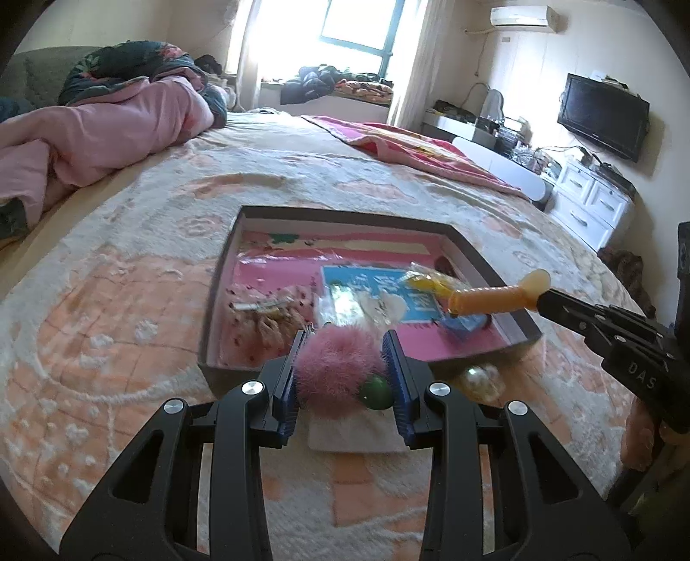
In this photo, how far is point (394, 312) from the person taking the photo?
0.677 feet

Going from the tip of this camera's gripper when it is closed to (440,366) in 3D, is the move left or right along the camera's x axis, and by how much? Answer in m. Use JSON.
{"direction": "right", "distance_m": 0.069}

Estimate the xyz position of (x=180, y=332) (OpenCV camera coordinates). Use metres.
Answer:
(-0.137, 0.048, 0.189)

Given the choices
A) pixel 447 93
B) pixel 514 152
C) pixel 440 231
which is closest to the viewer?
pixel 440 231

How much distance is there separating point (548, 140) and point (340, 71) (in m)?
2.274

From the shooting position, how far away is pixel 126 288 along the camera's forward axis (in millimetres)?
208

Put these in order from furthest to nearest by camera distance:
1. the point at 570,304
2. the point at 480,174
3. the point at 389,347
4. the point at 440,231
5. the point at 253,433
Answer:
the point at 480,174
the point at 440,231
the point at 570,304
the point at 389,347
the point at 253,433

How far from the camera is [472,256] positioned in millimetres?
331

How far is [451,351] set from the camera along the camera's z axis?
228 mm

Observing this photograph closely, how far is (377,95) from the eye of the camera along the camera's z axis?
2.374m

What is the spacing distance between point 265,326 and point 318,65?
311.4cm

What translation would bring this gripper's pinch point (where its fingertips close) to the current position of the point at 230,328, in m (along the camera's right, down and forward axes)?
(-0.080, 0.003, 0.044)

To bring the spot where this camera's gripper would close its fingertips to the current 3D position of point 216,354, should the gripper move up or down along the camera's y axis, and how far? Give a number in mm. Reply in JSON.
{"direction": "down", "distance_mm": 20}

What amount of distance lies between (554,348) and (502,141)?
96.40 inches

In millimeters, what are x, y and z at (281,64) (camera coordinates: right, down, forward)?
(-674, -2287, 2158)

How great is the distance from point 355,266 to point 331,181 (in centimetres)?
29.0

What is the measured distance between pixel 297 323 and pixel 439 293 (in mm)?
159

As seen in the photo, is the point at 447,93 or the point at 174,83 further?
the point at 447,93

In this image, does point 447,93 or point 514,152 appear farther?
point 447,93

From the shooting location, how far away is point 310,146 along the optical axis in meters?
0.743

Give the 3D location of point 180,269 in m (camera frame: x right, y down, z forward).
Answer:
(-0.178, -0.006, 0.251)

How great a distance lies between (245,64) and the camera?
1.719 metres

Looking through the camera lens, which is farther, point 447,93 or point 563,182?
point 447,93

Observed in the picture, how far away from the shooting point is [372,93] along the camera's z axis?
7.732 feet

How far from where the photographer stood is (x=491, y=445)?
0.061 meters

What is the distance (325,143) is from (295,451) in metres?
0.873

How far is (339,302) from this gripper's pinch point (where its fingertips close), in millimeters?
80
